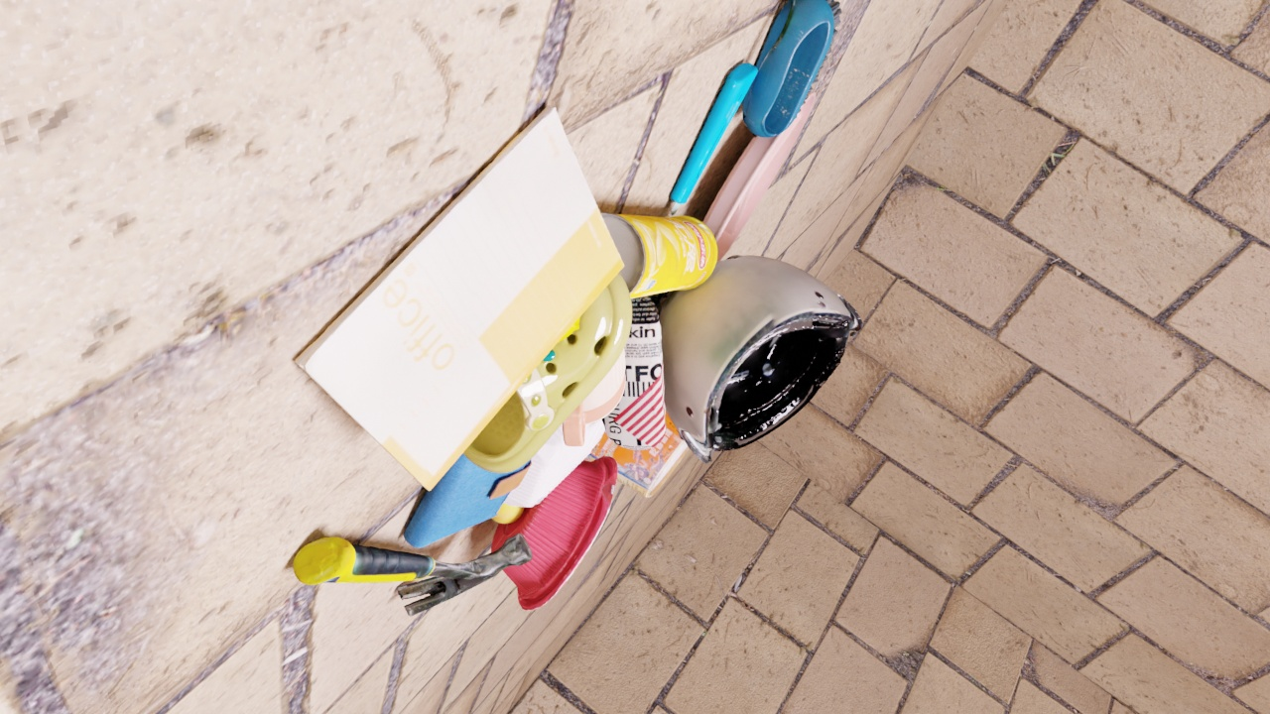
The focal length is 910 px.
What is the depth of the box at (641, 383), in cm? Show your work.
Endpoints: (633, 299), (640, 450)
Physical size ~ 14.6 cm
Size in the image = sqrt((640 - 633)**2 + (450 - 299)**2) = 151 px
Depth = focal length * physical size / size in the image = 910 * 14.6 / 151 = 88.0 cm
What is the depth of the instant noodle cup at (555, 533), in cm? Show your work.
Endpoints: (492, 550), (613, 459)
Physical size ~ 16.7 cm
Size in the image = sqrt((613 - 492)**2 + (550 - 459)**2) = 151 px
Depth = focal length * physical size / size in the image = 910 * 16.7 / 151 = 100.6 cm
